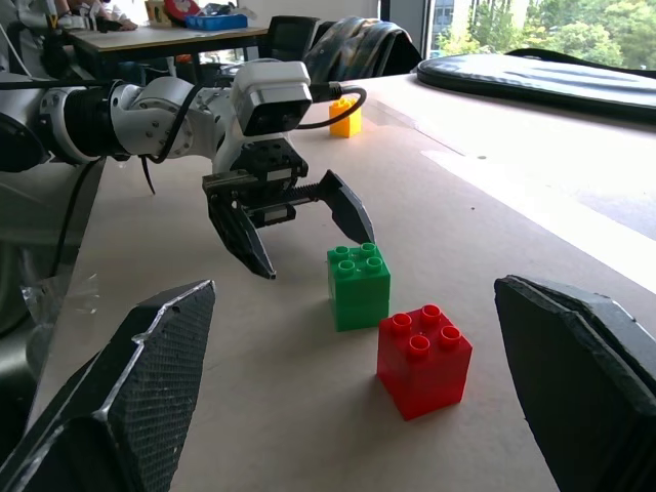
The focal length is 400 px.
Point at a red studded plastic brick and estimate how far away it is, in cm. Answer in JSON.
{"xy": [424, 353], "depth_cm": 16.7}
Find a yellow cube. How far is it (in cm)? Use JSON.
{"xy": [350, 127], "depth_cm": 50.6}
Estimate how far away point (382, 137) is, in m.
0.50
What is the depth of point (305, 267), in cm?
28.3
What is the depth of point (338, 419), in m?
0.19
